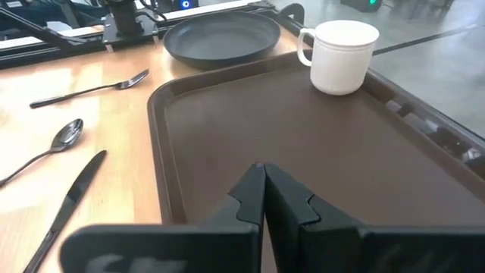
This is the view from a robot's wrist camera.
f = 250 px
<question>Which side edge of the image is the mug close to, right or left?</question>
<answer>right</answer>
<question>If the camera turned away from the mug by mistake, from which edge of the view would the mug leave, right or left?</question>
<answer>right</answer>
